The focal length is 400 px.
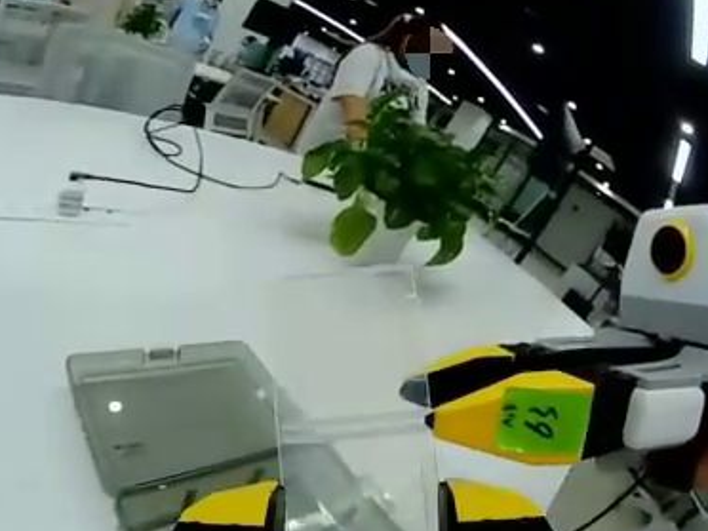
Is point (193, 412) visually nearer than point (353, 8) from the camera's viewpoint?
Yes

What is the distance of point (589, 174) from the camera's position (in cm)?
516.3

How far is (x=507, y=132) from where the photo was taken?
5131 mm

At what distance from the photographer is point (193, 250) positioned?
0.501 meters

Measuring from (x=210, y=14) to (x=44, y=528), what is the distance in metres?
4.223

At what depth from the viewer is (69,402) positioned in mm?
229

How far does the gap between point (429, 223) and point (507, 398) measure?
59.8cm

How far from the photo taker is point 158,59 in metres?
0.965

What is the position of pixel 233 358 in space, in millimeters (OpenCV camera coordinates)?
(-106, 80, 334)

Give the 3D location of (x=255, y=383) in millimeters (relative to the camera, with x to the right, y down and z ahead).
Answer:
(-83, 98, 321)

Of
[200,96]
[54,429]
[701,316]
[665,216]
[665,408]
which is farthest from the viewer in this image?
[200,96]

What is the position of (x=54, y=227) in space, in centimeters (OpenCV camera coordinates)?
(-35.7, -5.6, 38.2)

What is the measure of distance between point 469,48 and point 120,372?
5696 mm

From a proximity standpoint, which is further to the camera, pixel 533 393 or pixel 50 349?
pixel 50 349

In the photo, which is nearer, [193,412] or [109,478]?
[109,478]

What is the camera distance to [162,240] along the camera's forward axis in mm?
481

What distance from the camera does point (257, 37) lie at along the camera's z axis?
3.486 metres

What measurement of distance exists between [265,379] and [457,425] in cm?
24.2

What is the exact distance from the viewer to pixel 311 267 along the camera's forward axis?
2.086 ft

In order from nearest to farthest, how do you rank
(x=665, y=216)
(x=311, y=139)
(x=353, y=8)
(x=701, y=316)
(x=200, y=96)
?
(x=701, y=316) → (x=665, y=216) → (x=311, y=139) → (x=200, y=96) → (x=353, y=8)

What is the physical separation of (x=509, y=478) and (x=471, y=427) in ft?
1.268

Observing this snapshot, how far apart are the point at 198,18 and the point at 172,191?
3.601 m

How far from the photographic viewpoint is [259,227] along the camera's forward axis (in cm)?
66.9
